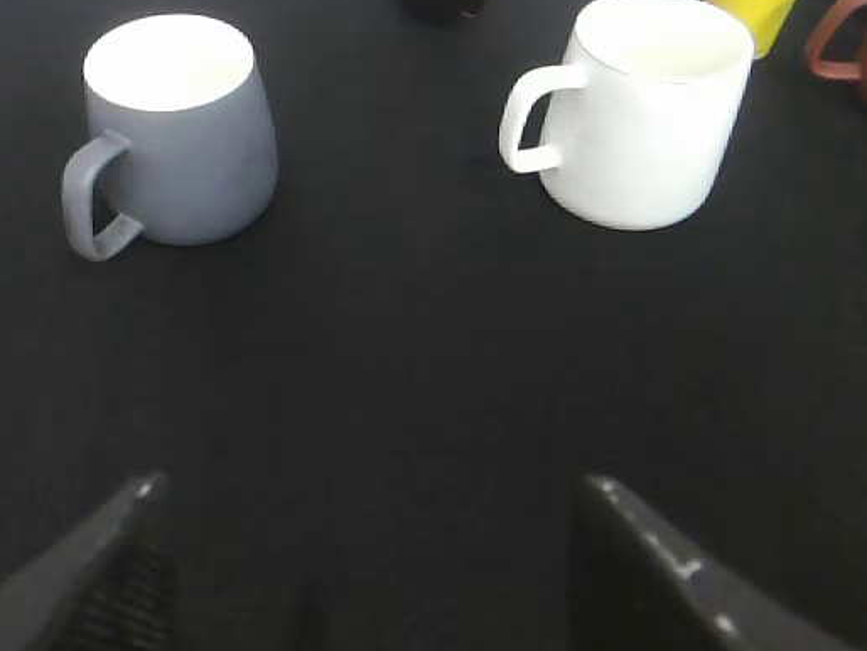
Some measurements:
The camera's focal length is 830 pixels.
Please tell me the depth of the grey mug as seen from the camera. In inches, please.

14.3 in

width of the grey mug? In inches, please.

3.5 in

